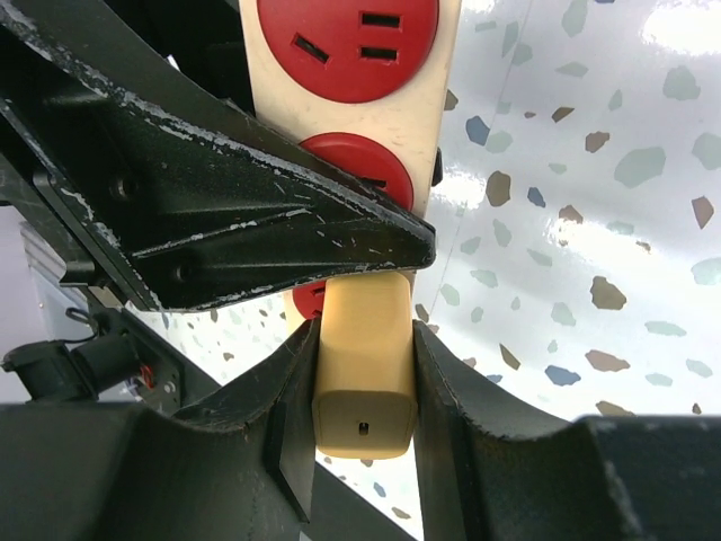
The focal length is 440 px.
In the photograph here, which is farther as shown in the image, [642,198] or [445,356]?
[642,198]

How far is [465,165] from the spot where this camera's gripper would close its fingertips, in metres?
0.135

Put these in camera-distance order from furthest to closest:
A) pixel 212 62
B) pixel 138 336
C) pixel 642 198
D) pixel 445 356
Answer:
pixel 138 336, pixel 642 198, pixel 212 62, pixel 445 356

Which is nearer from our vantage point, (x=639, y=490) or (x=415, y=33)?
(x=639, y=490)

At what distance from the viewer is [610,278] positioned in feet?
0.726

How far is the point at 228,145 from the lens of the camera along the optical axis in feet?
0.319

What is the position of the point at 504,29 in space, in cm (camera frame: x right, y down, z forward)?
(6.5, -11.9, 21.1)

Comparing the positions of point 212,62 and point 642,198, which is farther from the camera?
point 642,198

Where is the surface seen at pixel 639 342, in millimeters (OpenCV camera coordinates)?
(137, 33, 223)

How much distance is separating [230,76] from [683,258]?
204 mm

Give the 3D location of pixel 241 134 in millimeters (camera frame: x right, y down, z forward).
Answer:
(-28, -32, 98)

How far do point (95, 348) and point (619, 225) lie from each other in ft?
1.783

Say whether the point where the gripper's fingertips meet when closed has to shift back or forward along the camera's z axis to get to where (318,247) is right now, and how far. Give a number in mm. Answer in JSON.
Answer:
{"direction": "back", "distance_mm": 29}

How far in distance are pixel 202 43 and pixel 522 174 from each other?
0.537 ft

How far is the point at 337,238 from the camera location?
118 mm

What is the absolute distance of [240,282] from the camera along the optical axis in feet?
0.417

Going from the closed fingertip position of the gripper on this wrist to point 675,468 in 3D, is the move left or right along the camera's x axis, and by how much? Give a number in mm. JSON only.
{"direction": "right", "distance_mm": 23}

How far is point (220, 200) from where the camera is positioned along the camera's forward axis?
0.363 feet

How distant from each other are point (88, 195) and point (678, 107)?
217 mm

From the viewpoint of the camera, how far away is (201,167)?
0.340 ft

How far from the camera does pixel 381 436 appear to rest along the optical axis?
12.0 cm

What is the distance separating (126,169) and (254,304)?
0.988 ft

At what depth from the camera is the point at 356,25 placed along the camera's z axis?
0.089 metres

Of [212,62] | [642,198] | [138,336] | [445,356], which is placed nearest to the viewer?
[445,356]

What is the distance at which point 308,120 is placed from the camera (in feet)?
0.349

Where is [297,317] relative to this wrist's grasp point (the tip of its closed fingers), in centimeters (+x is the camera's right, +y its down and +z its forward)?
(-2.3, -0.4, 0.4)
